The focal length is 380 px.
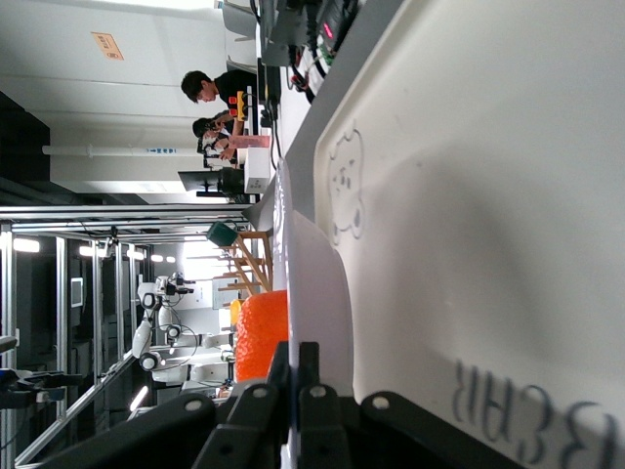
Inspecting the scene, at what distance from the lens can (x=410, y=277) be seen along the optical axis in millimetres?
217

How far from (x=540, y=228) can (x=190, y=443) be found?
12.8 centimetres

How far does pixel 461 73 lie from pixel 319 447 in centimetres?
16.0

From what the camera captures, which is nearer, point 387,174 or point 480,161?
point 480,161

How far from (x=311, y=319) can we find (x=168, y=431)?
77mm

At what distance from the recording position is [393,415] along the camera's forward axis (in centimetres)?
10.4

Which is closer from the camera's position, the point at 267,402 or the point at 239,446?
the point at 239,446

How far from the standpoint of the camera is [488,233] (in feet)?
0.497

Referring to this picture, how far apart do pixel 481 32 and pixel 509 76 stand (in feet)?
0.093

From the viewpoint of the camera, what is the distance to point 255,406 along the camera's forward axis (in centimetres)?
11.1

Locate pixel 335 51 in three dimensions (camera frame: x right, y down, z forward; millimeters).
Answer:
(21, -190, 387)

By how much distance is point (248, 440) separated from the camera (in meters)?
0.090

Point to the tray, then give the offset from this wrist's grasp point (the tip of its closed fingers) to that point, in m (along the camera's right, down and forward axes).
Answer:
[488,195], offset (0.081, -0.076, -0.012)

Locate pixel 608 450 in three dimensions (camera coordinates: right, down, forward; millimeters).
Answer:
(81, 60, 104)

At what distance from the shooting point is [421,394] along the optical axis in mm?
205

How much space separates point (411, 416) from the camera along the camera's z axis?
0.104 metres

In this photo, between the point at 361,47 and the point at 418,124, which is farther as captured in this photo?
the point at 361,47

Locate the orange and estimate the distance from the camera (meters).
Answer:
(262, 332), 0.191 meters

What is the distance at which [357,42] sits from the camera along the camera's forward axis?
0.312 metres
